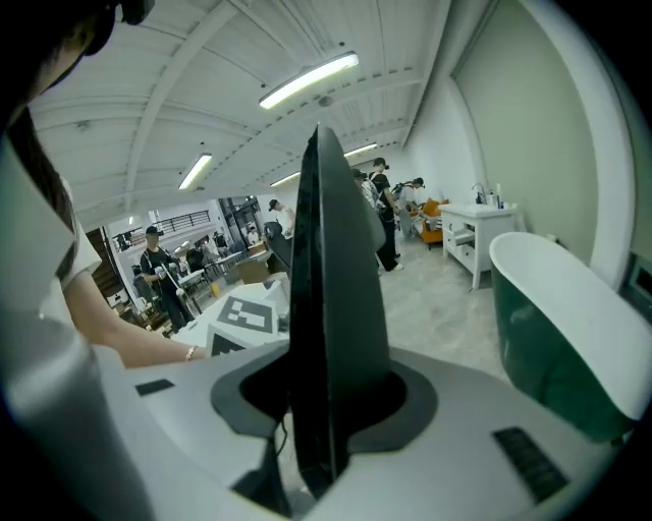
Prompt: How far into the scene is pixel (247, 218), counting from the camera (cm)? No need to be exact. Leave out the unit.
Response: 512

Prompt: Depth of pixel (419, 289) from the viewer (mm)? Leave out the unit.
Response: 1564

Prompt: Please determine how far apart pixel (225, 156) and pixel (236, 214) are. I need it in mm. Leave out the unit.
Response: 2909

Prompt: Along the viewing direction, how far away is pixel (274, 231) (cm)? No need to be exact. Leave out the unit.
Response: 141

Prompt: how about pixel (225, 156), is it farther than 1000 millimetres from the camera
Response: Yes

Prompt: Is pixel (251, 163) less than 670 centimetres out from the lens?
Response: Yes

